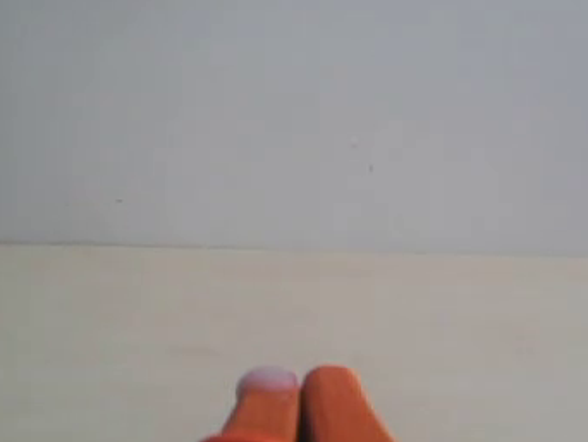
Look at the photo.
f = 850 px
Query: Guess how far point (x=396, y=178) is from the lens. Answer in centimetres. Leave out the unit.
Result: 70.6
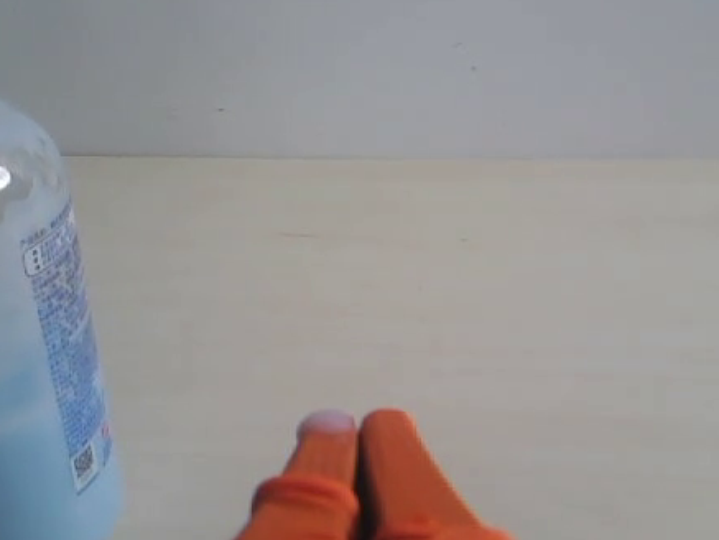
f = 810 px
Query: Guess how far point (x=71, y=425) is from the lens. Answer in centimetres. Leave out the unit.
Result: 30.7
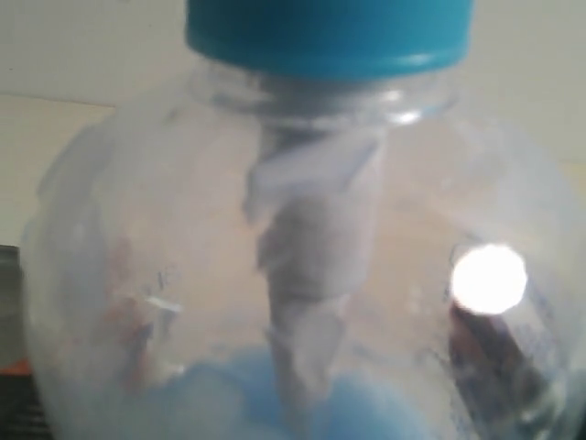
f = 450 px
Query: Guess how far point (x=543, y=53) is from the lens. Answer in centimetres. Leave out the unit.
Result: 42.2
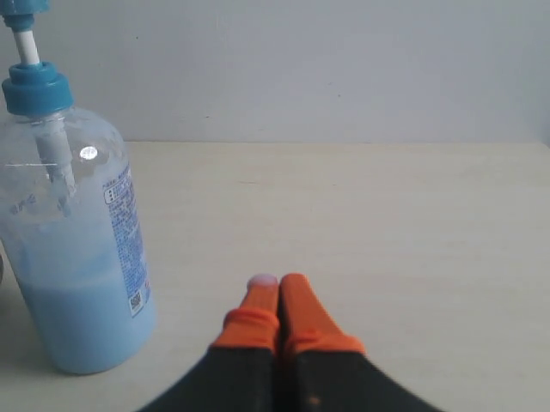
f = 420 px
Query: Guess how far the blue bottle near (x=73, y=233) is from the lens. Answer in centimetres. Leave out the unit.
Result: 26.2
